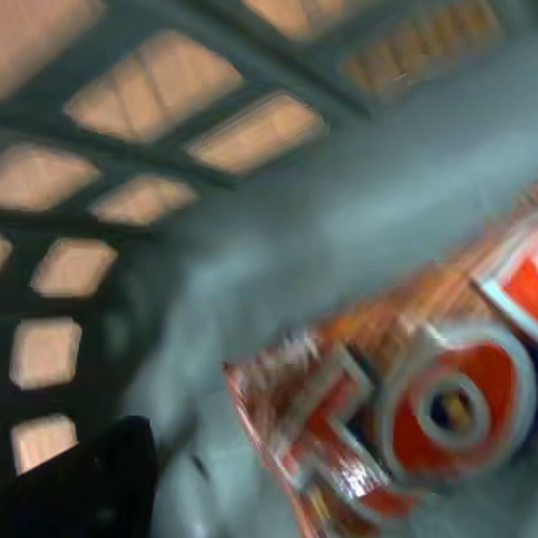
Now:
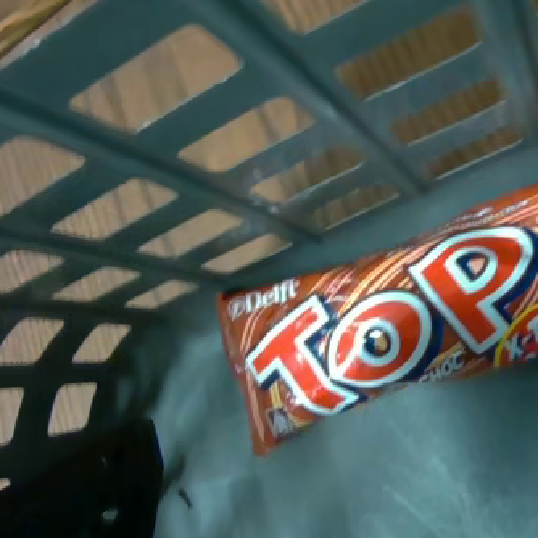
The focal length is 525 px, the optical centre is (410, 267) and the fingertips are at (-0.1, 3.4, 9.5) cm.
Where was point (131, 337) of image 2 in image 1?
[118, 262]
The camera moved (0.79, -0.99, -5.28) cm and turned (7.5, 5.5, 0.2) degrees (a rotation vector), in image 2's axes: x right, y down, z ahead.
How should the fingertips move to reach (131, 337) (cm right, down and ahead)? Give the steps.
Same point in image 1: (118, 262)
Lens distortion: small
Corrected for the turn = (118, 262) rotated by (-7.5, -5.5, -0.2) degrees = (45, 334)
Disparity in x = 45 - 131 = -86 px
Pixels from centre = 45 - 410 = -365 px
Depth = (focal length * move right - pixels from centre * move ahead) / disparity = (525 * 0.79 - (-365) * (-5.28)) / (-86) = (414.75 - 1927.2) / (-86) = -1512.45 / (-86) = 17.6 cm
Right of the camera = (x - centre x) * depth / focal length = (131 - 410) * 17.6 / 525 = -9.4 cm
Down from the camera = (y - centre y) * depth / focal length = (337 - 267) * 17.6 / 525 = 2.3 cm
From the fingertips = (right, down, depth) - fingertips = (-9.4, 2.3, 17.6) - (-0.1, 3.4, 9.5) = (-9.3, -1.1, 8.1) cm
Would closing now pinch that exact spot? no
